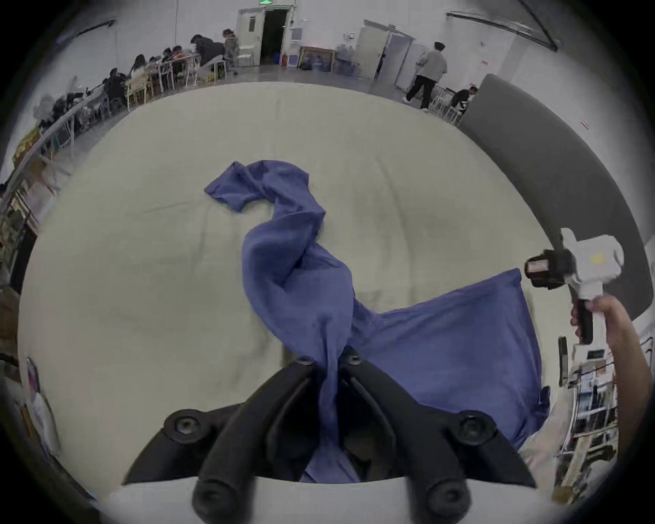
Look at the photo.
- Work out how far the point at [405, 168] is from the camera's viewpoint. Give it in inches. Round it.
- Around 16 in.
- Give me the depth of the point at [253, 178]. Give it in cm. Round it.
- That's 28 cm.
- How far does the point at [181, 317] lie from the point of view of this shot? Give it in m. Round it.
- 0.17 m, roughly.
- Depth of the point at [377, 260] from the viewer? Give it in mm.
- I'd estimate 256 mm.
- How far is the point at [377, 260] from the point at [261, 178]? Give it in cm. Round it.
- That's roughly 22 cm.
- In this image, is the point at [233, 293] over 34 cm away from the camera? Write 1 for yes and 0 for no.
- 0
